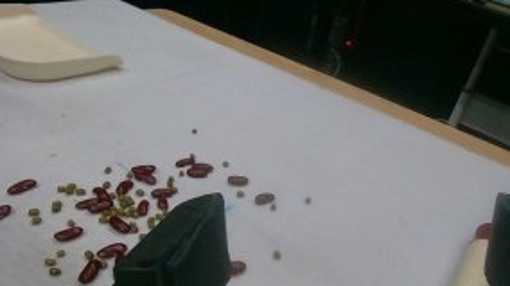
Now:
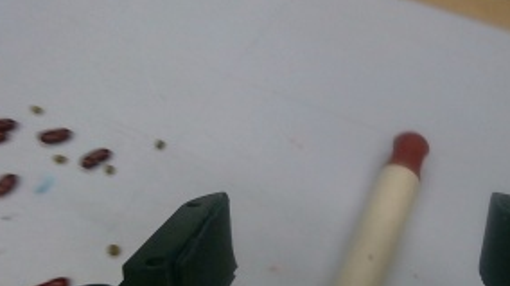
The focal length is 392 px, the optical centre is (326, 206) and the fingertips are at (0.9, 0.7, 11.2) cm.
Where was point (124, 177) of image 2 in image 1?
[283, 214]
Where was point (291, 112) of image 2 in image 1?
[397, 201]
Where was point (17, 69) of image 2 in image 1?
[213, 140]
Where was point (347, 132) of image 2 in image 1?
[439, 220]
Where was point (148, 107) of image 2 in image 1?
[298, 178]
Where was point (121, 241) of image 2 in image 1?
[281, 251]
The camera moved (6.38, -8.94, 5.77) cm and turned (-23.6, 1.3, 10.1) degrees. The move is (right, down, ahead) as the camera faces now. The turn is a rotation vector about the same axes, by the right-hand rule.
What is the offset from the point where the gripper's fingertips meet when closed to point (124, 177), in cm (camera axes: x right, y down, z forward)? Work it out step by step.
In image 1: (283, 214)
Lens distortion: small
With the camera's turn undone = (283, 214) rotated by (23.6, -1.3, -10.1) degrees = (257, 54)
Disparity in x = 257 − 124 = 133 px
Pixels from centre = 257 − 326 = -69 px
Depth = (focal length × move right − pixels from centre × move ahead) ÷ disparity = (392 × 6.38 − (-69) × 5.77) ÷ 133 = (2500.96 − (-398.13)) ÷ 133 = 2899.09 ÷ 133 = 21.8 cm
Right of the camera = (x − centre x) × depth ÷ focal length = (124 − 326) × 21.8 ÷ 392 = -11.2 cm
Down from the camera = (y − centre y) × depth ÷ focal length = (177 − 206) × 21.8 ÷ 392 = -1.6 cm
Offset = (right, down, depth) − fingertips = (-11.2, -1.6, 21.8) − (0.9, 0.7, 11.2) = (-12.1, -2.3, 10.6) cm
If I closed now, would that point be between the fingertips? no
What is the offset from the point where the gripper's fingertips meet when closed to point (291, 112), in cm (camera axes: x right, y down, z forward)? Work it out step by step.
In image 1: (397, 201)
Lens distortion: small
With the camera's turn undone = (397, 201) rotated by (23.6, -1.3, -10.1) degrees = (377, 16)
Disparity in y = 16 − 112 = -96 px
Pixels from centre = 16 − 206 = -190 px
Depth = (focal length × move down − pixels from centre × move ahead) ÷ disparity = (392 × (-8.94) − (-190) × 5.77) ÷ (-96) = (-3504.48 − (-1096.3)) ÷ (-96) = -2408.18 ÷ (-96) = 25.1 cm
Right of the camera = (x − centre x) × depth ÷ focal length = (291 − 326) × 25.1 ÷ 392 = -2.2 cm
Down from the camera = (y − centre y) × depth ÷ focal length = (112 − 206) × 25.1 ÷ 392 = -6.0 cm
Offset = (right, down, depth) − fingertips = (-2.2, -6.0, 25.1) − (0.9, 0.7, 11.2) = (-3.1, -6.7, 13.9) cm
If I closed now, would that point be between the fingertips? no
